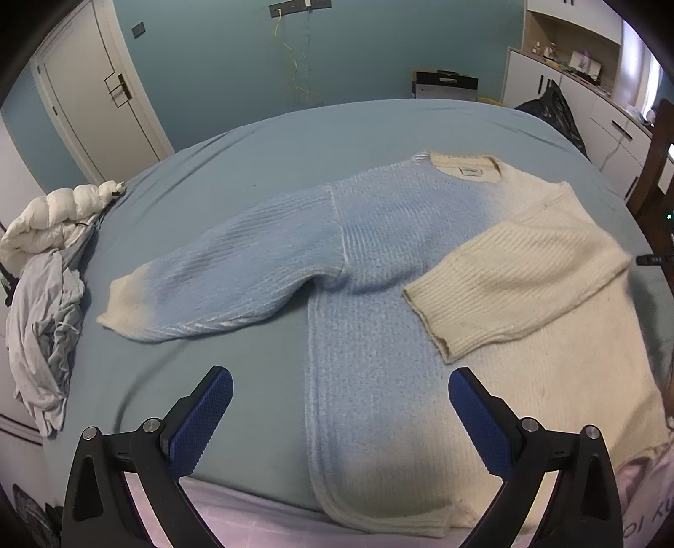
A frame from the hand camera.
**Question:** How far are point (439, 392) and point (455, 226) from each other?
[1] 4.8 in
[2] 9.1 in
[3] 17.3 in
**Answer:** [2]

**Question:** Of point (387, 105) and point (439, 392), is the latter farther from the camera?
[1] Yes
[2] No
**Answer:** [2]

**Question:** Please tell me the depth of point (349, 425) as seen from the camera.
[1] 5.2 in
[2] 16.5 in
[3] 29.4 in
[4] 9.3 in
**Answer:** [4]

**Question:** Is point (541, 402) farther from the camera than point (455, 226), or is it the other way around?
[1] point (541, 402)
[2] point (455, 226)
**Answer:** [2]

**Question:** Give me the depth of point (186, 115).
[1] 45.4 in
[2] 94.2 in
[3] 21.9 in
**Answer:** [1]

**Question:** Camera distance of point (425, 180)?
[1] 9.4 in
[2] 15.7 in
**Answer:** [2]

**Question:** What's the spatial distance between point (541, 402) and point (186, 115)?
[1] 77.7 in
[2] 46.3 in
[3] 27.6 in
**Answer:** [1]

